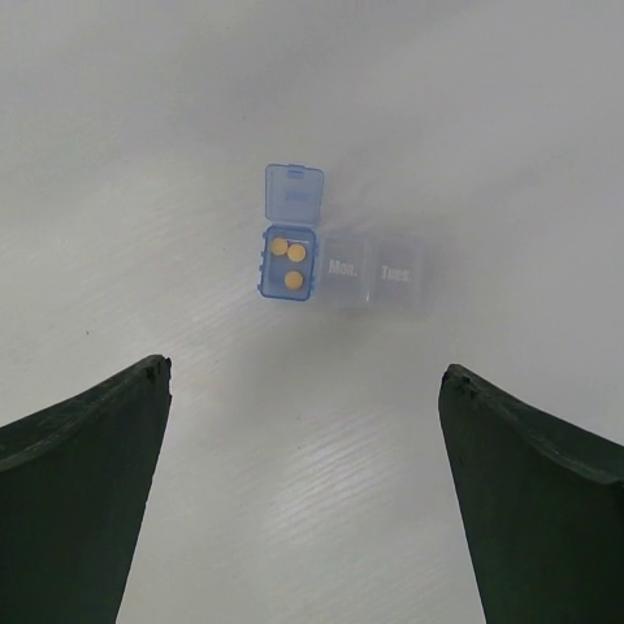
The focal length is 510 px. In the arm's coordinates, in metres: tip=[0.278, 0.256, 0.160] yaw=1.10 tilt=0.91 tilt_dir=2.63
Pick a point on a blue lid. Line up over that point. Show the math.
Blue lid: at (293, 185)
Where the gripper would land: (296, 352)
Error right in the picture ≈ -0.002 m
Error up in the picture ≈ 0.082 m
Picture right, in the arm's axes = (cos(yaw), sin(yaw)) = (cos(1.10), sin(1.10)) = (0.454, 0.891)
Picture up, in the arm's axes = (-sin(yaw), cos(yaw)) = (-0.891, 0.454)
Move = error right × picture right + error up × picture up = -0.002 × (0.454, 0.891) + 0.082 × (-0.891, 0.454) = (-0.074, 0.035) m
Target = tip + move = (0.278, 0.256) + (-0.074, 0.035) = (0.204, 0.291) m
Distance to move = √((-0.074)² + 0.035²) = 0.082 m
Lined up before the move (within 0.02 m)? 0.082 ≥ 0.02, so no
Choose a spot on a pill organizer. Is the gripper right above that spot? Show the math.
Pill organizer: at (345, 269)
Where the gripper would land: (296, 352)
Error right in the picture ≈ 0.026 m
Error up in the picture ≈ 0.044 m
Picture right, in the arm's axes = (cos(yaw), sin(yaw)) = (cos(1.10), sin(1.10)) = (0.454, 0.891)
Picture up, in the arm's axes = (-sin(yaw), cos(yaw)) = (-0.891, 0.454)
Move = error right × picture right + error up × picture up = 0.026 × (0.454, 0.891) + 0.044 × (-0.891, 0.454) = (-0.027, 0.043) m
Target = tip + move = (0.278, 0.256) + (-0.027, 0.043) = (0.251, 0.299) m
Distance to move = √((-0.027)² + 0.043²) = 0.051 m
Lined up (within 0.02 m)? 0.051 ≥ 0.02, so no
